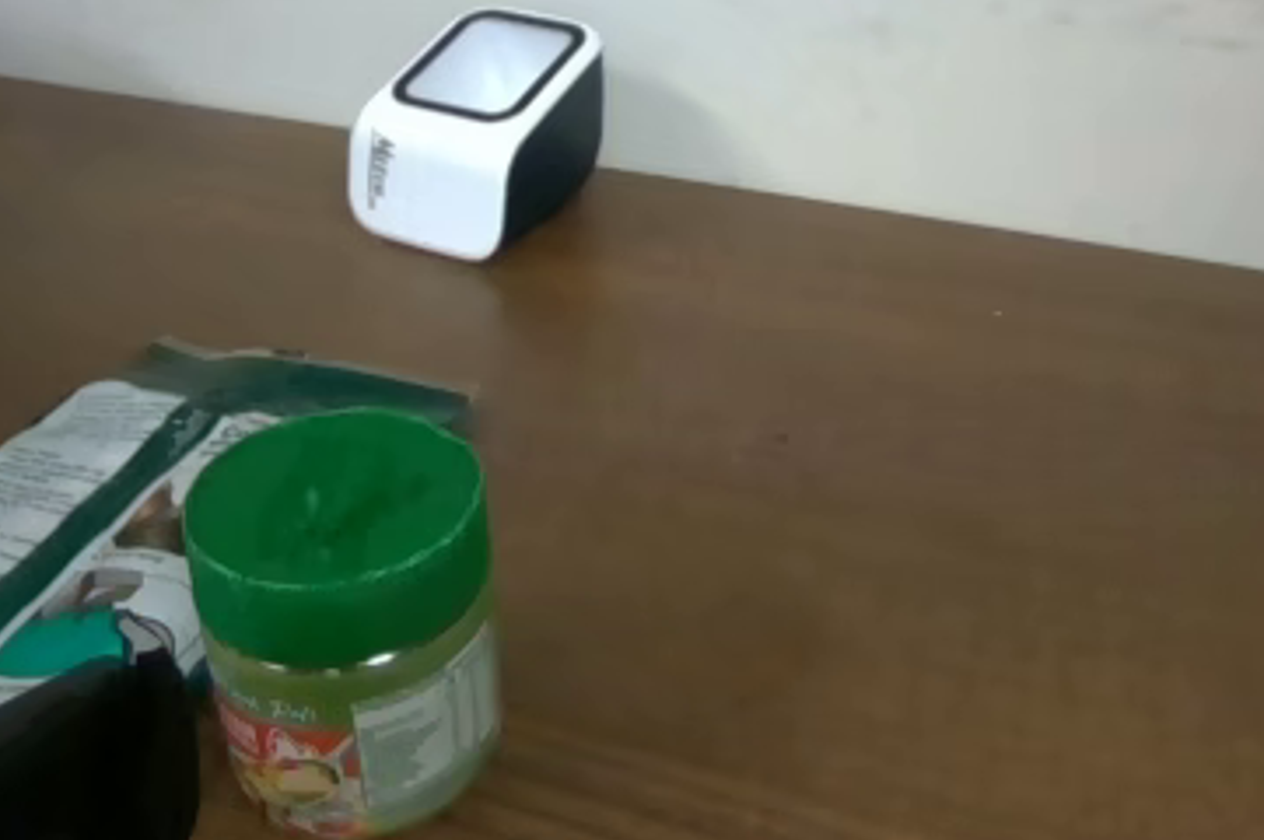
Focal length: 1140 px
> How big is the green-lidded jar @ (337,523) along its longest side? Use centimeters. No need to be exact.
around 10 centimeters
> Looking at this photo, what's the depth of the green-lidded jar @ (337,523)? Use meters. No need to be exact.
Estimated at 0.25 meters.
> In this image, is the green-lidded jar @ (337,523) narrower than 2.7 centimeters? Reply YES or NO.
NO
